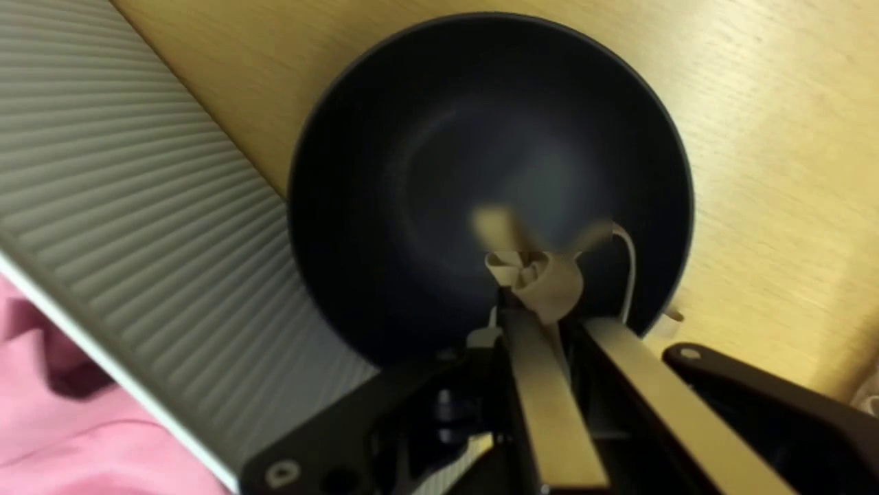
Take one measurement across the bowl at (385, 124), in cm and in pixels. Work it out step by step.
Physical span ≈ 16.7 cm
Edges: (288, 210), (686, 157)
Span in pixels = √((686 - 288)² + (210 - 157)²) = 402 px
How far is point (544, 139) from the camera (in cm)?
26.0
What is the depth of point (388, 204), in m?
0.28
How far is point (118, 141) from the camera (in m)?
0.21
